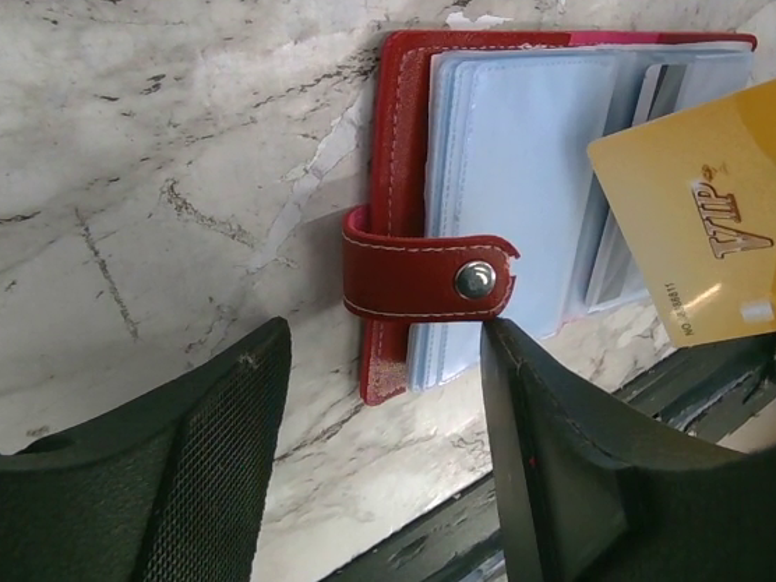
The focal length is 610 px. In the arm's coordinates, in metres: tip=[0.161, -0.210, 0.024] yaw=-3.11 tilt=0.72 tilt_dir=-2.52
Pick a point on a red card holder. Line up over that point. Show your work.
Red card holder: at (402, 267)
Where the gripper would land: (350, 300)
Gap right in the image ≈ 0.000 m
Gap up in the image ≈ 0.021 m
Image right, in the arm's axes = (cos(yaw), sin(yaw)) = (cos(-3.11), sin(-3.11)) = (-1.000, -0.032)
Image up, in the arm's axes = (-sin(yaw), cos(yaw)) = (0.032, -1.000)
Move = gap right * image right + gap up * image up = 0.000 * (-1.000, -0.032) + 0.021 * (0.032, -1.000) = (0.001, -0.021) m
New position = tip + move = (0.161, -0.210) + (0.001, -0.021) = (0.162, -0.231) m
Distance to move = sqrt(0.001^2 + (-0.021)^2) = 0.021 m
Lined up to begin with (within 0.02 m)? 0.021 >= 0.02, so no
